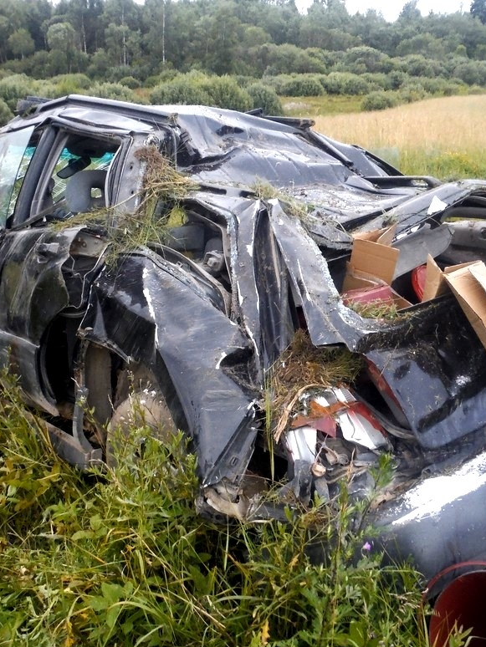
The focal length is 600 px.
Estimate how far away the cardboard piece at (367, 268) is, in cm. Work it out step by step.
Opposite edges: (359, 238), (347, 291)
Physical size ≈ 21.9 cm
Size in pixels = √((359 − 347)² + (291 − 238)²) = 54 px
Distance from the camera = focal length × physical size / size in pixels = 600 × 21.9 / 54 = 243.3 cm
